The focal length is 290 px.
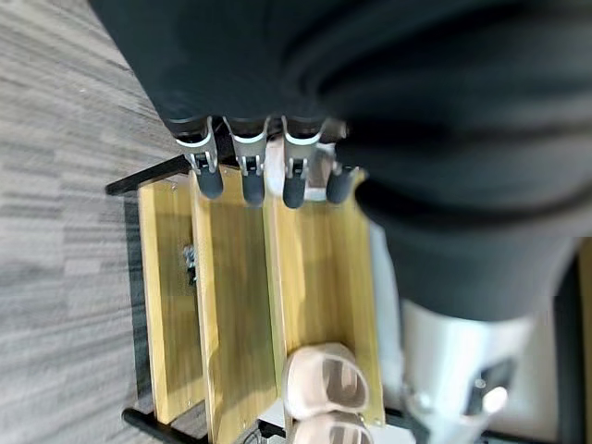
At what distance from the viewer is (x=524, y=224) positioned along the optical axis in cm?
4.6

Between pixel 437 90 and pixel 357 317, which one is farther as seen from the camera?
pixel 357 317

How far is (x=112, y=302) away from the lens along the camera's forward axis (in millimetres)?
661

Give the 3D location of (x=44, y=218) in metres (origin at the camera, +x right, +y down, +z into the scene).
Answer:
(-0.500, -0.044, 0.562)

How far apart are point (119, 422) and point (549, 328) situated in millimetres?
884

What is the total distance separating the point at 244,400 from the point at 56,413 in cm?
36.5

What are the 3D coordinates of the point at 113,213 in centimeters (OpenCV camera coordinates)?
(-43.6, -6.5, 67.3)

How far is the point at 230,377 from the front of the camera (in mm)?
586

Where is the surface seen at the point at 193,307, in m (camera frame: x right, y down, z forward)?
(-0.270, 0.170, 0.732)

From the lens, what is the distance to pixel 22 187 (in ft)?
1.753

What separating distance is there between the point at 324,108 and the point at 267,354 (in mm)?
700

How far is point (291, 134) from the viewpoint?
0.379ft

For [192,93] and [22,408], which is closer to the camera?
[192,93]

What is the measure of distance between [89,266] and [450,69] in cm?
76.0

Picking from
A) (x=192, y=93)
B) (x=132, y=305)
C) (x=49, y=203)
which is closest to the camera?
(x=192, y=93)

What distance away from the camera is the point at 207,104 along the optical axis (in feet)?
0.259

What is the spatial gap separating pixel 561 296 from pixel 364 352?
0.351 metres

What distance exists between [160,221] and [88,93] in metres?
0.322

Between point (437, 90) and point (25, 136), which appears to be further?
point (25, 136)

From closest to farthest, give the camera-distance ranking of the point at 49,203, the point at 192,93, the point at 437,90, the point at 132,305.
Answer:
the point at 437,90, the point at 192,93, the point at 49,203, the point at 132,305

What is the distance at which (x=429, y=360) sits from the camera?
0.064 meters

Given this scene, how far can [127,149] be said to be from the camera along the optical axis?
2.316 feet

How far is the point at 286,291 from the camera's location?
47.6 centimetres
